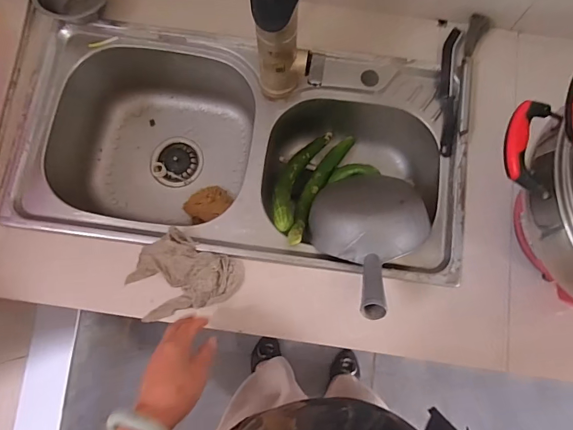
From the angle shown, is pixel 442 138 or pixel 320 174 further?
pixel 320 174

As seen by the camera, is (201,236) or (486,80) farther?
(486,80)

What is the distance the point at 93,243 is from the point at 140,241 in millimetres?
72

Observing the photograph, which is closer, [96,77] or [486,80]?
[486,80]

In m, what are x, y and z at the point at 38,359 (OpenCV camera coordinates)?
(-0.502, 0.293, 0.803)

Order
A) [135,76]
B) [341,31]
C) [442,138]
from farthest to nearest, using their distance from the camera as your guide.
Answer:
[135,76], [341,31], [442,138]

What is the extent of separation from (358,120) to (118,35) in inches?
18.96

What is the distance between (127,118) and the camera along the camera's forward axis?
81.8cm

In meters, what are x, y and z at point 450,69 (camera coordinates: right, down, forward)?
(0.278, -0.246, 0.663)

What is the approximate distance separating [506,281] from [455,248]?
9.2 centimetres

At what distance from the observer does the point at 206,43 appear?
681mm

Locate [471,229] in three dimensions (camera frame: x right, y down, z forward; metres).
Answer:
(0.290, 0.023, 0.616)

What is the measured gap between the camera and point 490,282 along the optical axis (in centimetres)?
60.4

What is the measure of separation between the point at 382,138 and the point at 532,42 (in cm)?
30.1

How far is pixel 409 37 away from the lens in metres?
0.71

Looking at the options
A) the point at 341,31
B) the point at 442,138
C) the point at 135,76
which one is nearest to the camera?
the point at 442,138

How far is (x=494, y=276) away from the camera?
0.61m

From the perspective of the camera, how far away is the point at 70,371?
1.19 metres

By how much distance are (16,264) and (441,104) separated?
728mm

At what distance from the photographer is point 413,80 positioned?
67.7cm

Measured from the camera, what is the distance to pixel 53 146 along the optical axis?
66.6cm

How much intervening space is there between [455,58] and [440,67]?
2.9 centimetres

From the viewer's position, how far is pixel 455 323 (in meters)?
0.59
